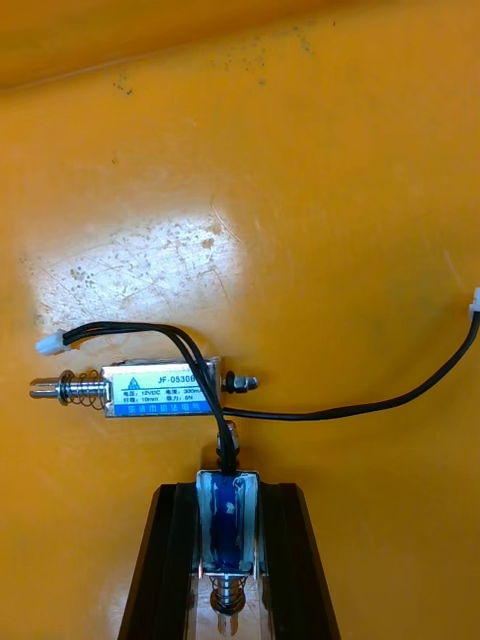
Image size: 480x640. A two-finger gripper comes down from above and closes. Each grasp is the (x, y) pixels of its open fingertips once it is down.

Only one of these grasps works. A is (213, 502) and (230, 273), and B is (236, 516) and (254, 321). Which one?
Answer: A

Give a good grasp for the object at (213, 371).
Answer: [[136, 447], [155, 303]]

